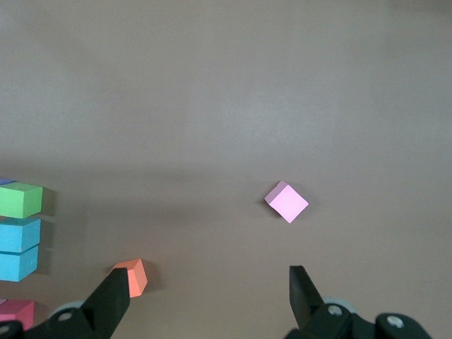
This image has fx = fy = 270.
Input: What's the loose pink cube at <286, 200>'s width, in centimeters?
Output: approx. 8.0 centimeters
